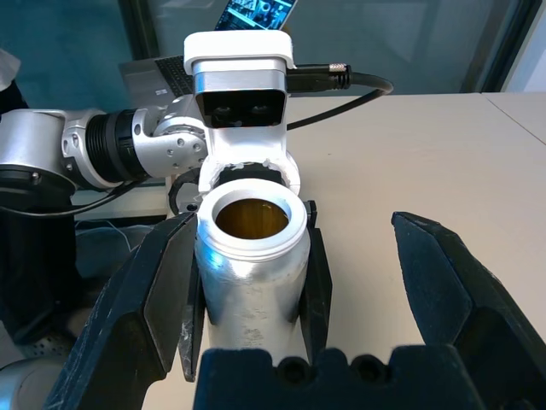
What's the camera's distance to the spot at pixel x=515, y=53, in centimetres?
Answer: 133.4 cm
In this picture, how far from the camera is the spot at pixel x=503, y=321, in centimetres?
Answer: 7.1 cm
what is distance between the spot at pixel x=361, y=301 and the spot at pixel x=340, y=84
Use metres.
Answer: 0.226 m
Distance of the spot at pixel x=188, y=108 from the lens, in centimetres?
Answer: 25.9 cm
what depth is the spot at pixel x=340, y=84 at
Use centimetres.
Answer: 17.5 cm
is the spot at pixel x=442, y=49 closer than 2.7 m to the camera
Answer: yep
